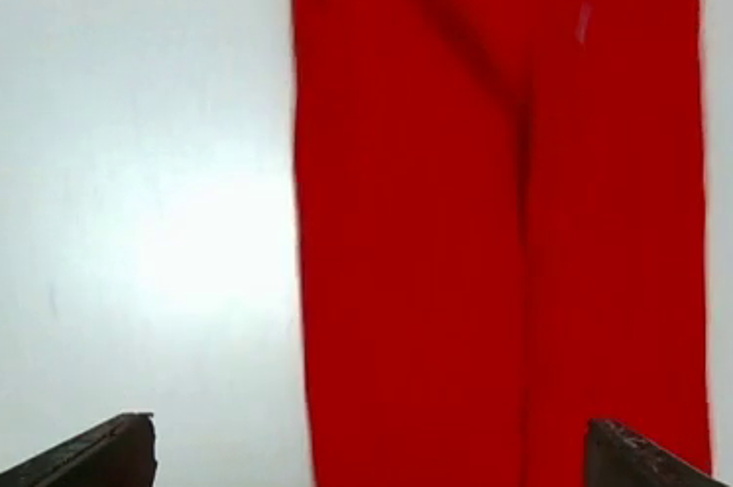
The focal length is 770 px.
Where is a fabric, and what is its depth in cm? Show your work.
Position in the image: (500, 158)
Opposite edges: (306, 342), (705, 335)
Apparent size = sqrt((705 - 306)**2 + (342 - 335)**2) = 399 px
Physical size ~ 21.9 cm
Distance from the camera = focal length * physical size / apparent size = 770 * 21.9 / 399 = 42.3 cm
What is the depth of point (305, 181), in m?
0.381
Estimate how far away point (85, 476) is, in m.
0.119
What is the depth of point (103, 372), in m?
0.360
